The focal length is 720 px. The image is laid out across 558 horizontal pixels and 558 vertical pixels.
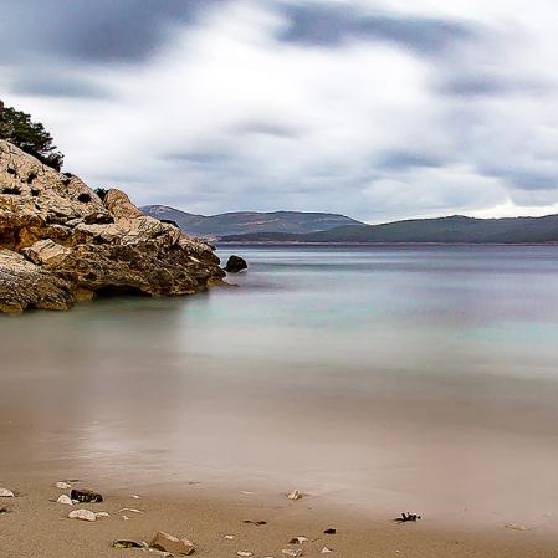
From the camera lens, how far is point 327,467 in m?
6.21

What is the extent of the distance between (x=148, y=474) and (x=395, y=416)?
3.39 metres

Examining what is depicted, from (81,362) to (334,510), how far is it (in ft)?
24.7

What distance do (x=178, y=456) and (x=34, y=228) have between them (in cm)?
1558

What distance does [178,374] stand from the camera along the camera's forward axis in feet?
36.0

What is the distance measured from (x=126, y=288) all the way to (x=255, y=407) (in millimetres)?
14989

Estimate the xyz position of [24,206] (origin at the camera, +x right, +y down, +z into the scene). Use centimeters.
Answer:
(-733, -207, 2029)

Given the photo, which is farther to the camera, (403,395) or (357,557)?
(403,395)

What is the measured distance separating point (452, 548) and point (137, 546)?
190 centimetres

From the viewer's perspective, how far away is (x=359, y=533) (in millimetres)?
4670

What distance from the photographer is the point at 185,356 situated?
1287cm

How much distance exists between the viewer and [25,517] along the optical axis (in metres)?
4.44

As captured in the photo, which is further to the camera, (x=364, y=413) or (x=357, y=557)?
(x=364, y=413)

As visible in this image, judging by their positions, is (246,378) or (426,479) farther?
(246,378)

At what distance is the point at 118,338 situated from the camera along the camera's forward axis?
14.5m

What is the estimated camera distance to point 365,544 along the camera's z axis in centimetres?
445

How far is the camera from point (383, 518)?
500 cm

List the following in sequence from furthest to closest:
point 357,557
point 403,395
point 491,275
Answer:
1. point 491,275
2. point 403,395
3. point 357,557

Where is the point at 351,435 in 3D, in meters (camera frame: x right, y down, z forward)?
(0.73, 1.59, 7.38)

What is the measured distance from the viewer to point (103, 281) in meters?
21.5

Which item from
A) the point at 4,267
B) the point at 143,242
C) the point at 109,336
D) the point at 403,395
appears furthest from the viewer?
the point at 143,242

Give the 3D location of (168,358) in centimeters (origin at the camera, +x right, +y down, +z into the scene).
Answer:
(-194, 139, 1256)

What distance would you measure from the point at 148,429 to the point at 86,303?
13.6m
